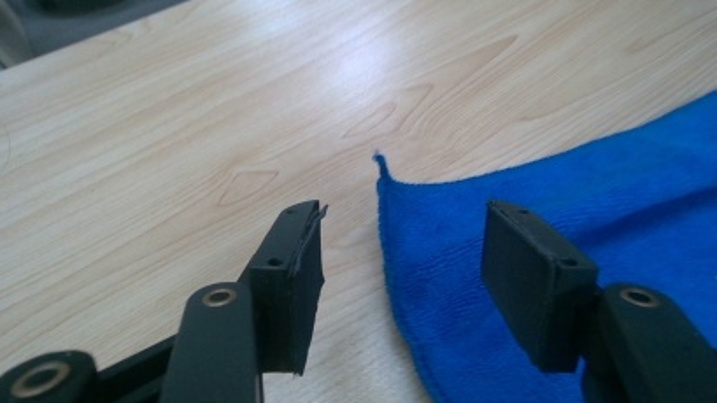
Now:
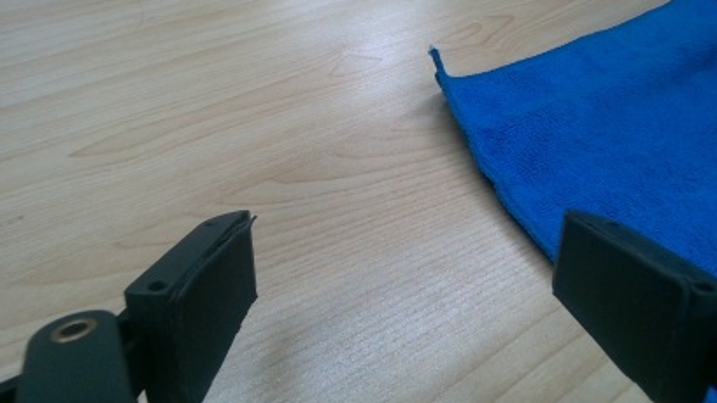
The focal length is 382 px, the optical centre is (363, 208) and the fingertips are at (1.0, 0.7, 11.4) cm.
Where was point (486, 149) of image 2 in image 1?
[406, 293]
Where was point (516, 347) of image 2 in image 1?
out of view
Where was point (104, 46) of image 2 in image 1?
out of view
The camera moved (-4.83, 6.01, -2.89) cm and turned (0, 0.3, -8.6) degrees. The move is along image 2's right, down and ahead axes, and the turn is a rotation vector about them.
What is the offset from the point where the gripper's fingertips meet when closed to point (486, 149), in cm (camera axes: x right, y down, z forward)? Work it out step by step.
Same point in image 1: (406, 293)
Lens distortion: small
Corrected for the turn = (406, 293) rotated by (0, -0.3, 8.6) degrees = (391, 298)
Parallax in y = 298 - 149 = 149 px
Pixels from centre = 298 - 208 = 90 px
Depth = (focal length * move down - pixels from centre * move ahead) / parallax = (382 * 6.01 - 90 * (-2.89)) / 149 = (2295.82 - (-260.1)) / 149 = 2555.92 / 149 = 17.2 cm
Right of the camera = (x - centre x) * depth / focal length = (486 - 363) * 17.2 / 382 = 5.5 cm
Down from the camera = (y - centre y) * depth / focal length = (149 - 208) * 17.2 / 382 = -2.7 cm
Offset = (right, down, depth) - fingertips = (5.5, -2.7, 17.2) - (1.0, 0.7, 11.4) = (4.5, -3.4, 5.8) cm
Between the fingers? no
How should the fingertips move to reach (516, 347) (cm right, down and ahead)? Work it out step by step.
Same point in image 1: out of view, so can't triangulate
Depth by eye: about 12.7 cm
Right of the camera = (x - centre x) * depth / focal length = (516 - 363) * 12.7 / 382 = 5.1 cm
Down from the camera = (y - centre y) * depth / focal length = (347 - 208) * 12.7 / 382 = 4.6 cm
Offset = (right, down, depth) - fingertips = (5.1, 4.6, 12.7) - (1.0, 0.7, 11.4) = (4.1, 3.9, 1.3) cm
Between the fingers? no
